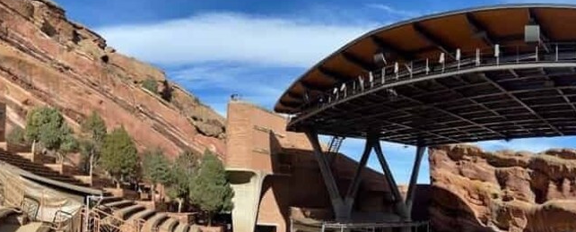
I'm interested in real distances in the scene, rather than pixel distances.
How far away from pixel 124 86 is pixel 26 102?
667 inches

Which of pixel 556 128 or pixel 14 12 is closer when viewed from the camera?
pixel 556 128

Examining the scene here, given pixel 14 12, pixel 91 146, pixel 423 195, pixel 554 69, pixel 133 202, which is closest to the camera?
pixel 554 69

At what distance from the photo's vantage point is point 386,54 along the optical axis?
2974 cm

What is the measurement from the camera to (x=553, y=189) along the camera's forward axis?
46.6 m

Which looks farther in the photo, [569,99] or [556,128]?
[556,128]

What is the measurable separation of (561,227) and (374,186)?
1463 cm

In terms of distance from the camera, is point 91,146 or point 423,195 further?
point 423,195

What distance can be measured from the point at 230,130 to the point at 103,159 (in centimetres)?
940

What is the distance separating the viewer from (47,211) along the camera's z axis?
16.9m

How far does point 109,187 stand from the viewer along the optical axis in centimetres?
3732

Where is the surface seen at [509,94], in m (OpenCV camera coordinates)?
(9.81, -0.96, 28.04)

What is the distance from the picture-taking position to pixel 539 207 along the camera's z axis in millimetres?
44509

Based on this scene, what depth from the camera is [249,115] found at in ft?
138

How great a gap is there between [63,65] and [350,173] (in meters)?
39.3

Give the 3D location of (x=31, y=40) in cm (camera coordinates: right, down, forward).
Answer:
(-2962, -872, 7232)

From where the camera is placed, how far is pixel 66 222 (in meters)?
16.3

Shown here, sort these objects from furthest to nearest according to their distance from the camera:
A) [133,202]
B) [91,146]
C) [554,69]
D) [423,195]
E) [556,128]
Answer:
1. [423,195]
2. [91,146]
3. [556,128]
4. [133,202]
5. [554,69]

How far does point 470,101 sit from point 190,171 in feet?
84.7

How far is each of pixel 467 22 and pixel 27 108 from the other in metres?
48.3

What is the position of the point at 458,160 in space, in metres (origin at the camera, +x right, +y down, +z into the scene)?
(14.37, 3.76, 53.33)

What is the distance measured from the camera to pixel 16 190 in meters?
16.7

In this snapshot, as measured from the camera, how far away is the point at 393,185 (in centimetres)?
4445
